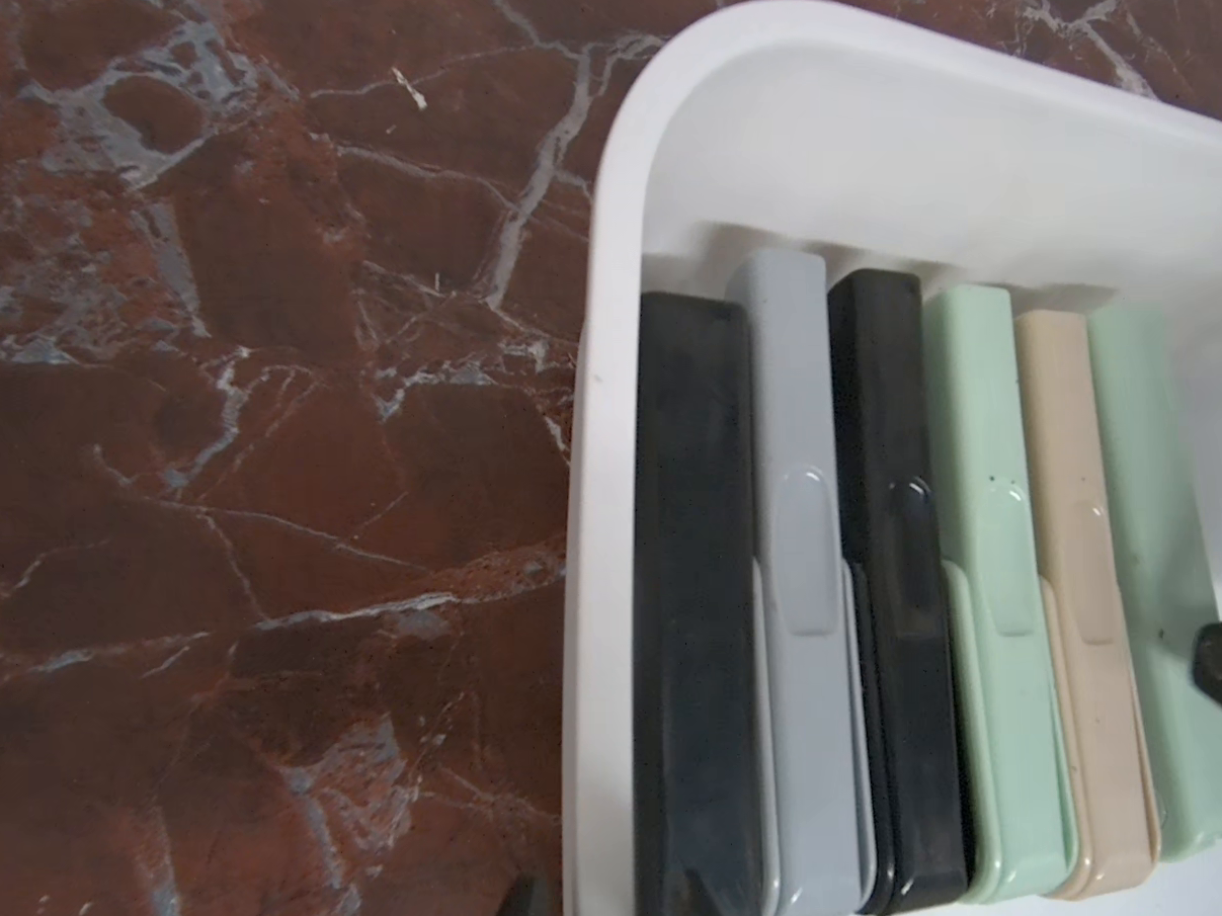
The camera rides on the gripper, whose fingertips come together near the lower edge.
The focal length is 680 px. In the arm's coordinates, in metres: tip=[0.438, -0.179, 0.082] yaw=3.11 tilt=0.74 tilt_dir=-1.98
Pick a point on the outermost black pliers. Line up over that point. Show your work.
Outermost black pliers: pixel (691, 608)
Where the gripper would land: (607, 912)
Offset right in the picture ≈ 0.027 m
Offset up in the picture ≈ 0.044 m
Picture right, in the arm's axes = (cos(yaw), sin(yaw)) = (cos(3.11), sin(3.11)) = (-1.000, 0.032)
Picture up, in the arm's axes = (-sin(yaw), cos(yaw)) = (-0.032, -1.000)
Move = offset right · picture right + offset up · picture up = 0.027 · (-1.000, 0.032) + 0.044 · (-0.032, -1.000) = (-0.028, -0.043) m
New position = tip + move = (0.438, -0.179) + (-0.028, -0.043) = (0.410, -0.222) m
Distance to move = √((-0.028)² + (-0.043)²) = 0.051 m
Lined up before the move (within 0.02 m)? 0.051 ≥ 0.02, so no
